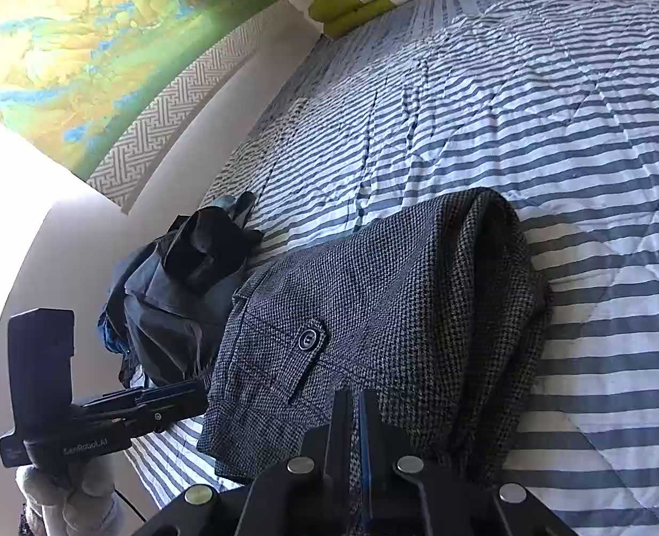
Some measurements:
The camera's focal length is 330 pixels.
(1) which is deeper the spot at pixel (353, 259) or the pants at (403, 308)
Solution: Between the pants at (403, 308) and the spot at pixel (353, 259), the one that lies farther from the camera is the spot at pixel (353, 259).
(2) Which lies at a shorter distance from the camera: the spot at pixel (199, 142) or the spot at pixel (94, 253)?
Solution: Of the spot at pixel (199, 142) and the spot at pixel (94, 253), the lower depth value goes to the spot at pixel (94, 253).
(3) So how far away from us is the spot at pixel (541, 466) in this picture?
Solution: The depth of the spot at pixel (541, 466) is 11.4cm.
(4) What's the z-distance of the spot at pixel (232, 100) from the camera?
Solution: Looking through the camera, the spot at pixel (232, 100) is about 104.6cm away.
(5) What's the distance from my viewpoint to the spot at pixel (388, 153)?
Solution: From the lens, the spot at pixel (388, 153) is about 35.1cm away.
